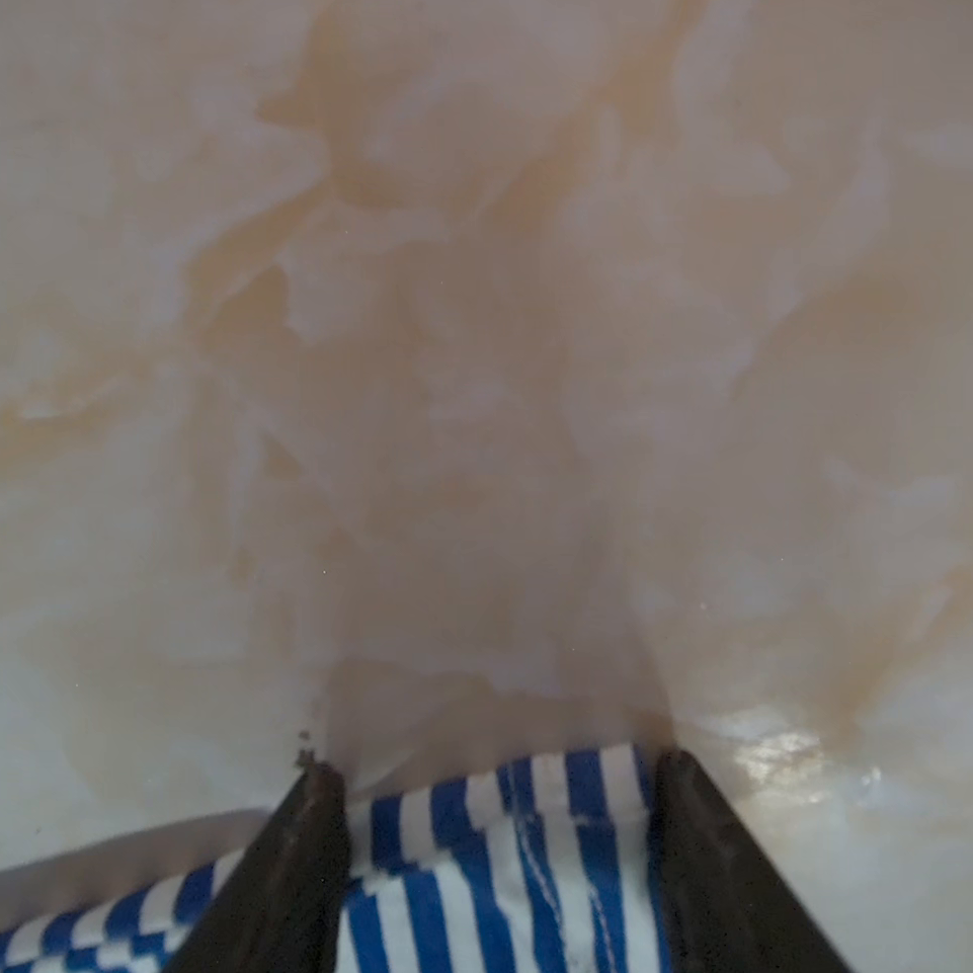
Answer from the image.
teleop check: sideways distance from claw to the striped cloth seen at x=501, y=925? In meters, please. 0.001 meters left.
In the image, to point at the striped cloth seen at x=501, y=925, up or down for the end effector? Needs to go down.
